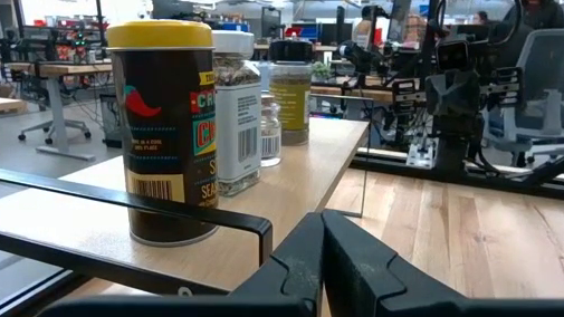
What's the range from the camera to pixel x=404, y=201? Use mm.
616
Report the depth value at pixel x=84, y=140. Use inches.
166.6
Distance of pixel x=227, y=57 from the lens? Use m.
0.240
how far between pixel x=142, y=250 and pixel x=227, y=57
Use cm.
13.0
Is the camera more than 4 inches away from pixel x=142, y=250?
yep
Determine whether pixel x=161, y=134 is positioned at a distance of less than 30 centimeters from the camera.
yep
